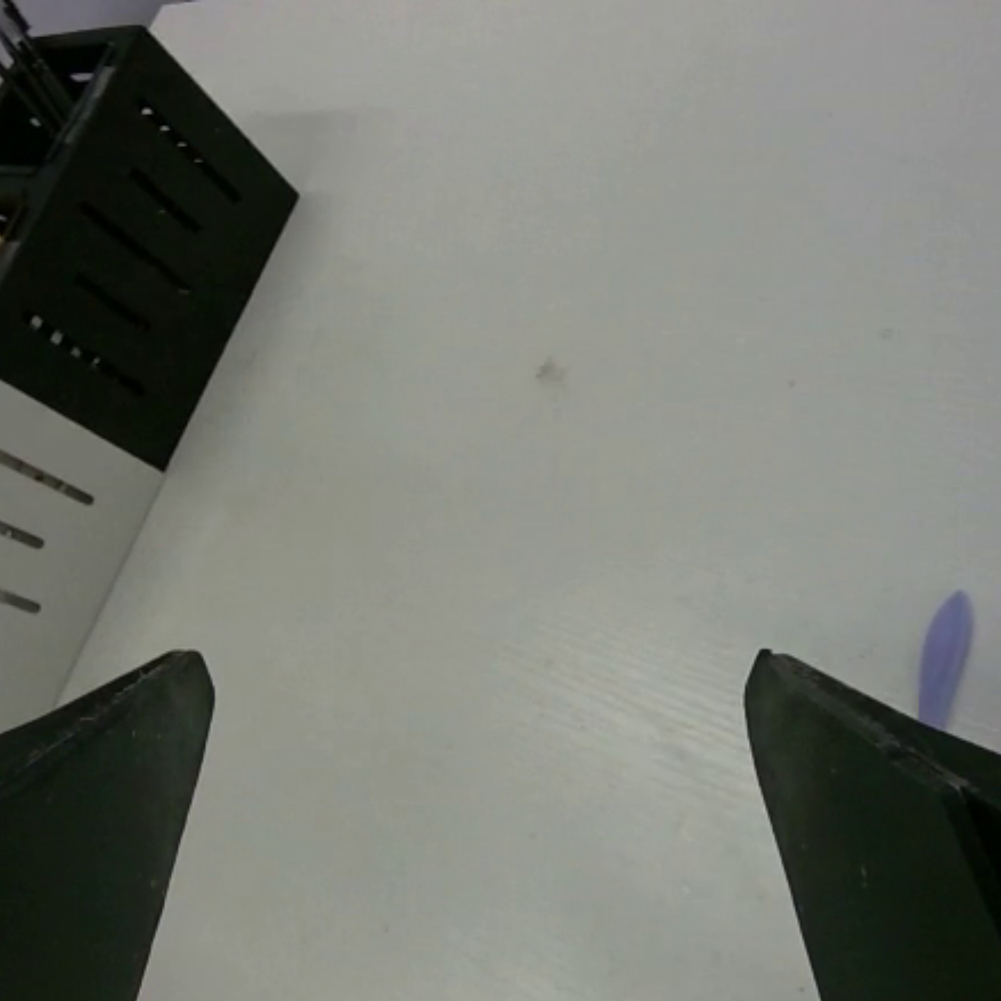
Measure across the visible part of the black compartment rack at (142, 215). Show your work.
Actual span ≈ 18.5 cm
Edges: (18, 389), (177, 65)
Span in the image = √((177 − 18)² + (389 − 65)²) = 361 px
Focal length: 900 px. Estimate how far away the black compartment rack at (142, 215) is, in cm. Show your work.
Depth = focal length × actual span ÷ span in the image = 900 × 18.5 ÷ 361 = 46.1 cm
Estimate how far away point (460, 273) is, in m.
0.458
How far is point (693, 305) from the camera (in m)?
0.387
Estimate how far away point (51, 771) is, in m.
0.097
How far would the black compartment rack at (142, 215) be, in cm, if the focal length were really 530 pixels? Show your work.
Depth = focal length × actual span ÷ span in the image = 530 × 18.5 ÷ 361 = 27.2 cm
